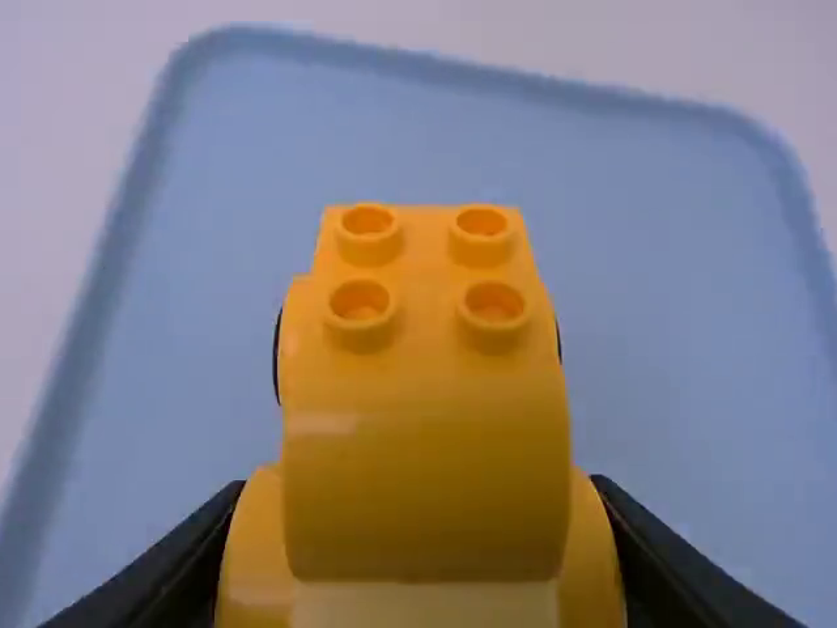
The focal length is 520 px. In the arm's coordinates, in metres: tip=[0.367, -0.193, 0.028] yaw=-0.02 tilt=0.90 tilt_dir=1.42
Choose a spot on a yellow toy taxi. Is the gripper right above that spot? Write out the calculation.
Yellow toy taxi: at (425, 484)
Where the gripper would land: (423, 508)
Offset right in the picture: about -0.005 m
Offset up in the picture: about 0.000 m
Picture right, in the arm's axes = (cos(yaw), sin(yaw)) = (cos(-0.02), sin(-0.02)) = (1.000, -0.020)
Picture up, in the arm's axes = (-sin(yaw), cos(yaw)) = (0.020, 1.000)
Move = offset right * picture right + offset up * picture up = -0.005 * (1.000, -0.020) + 0.000 * (0.020, 1.000) = (-0.005, 0.000) m
New position = tip + move = (0.367, -0.193) + (-0.005, 0.000) = (0.362, -0.193) m
Distance to move = sqrt((-0.005)^2 + 0.000^2) = 0.005 m
Lined up (within 0.02 m)? 0.005 < 0.02, so yes
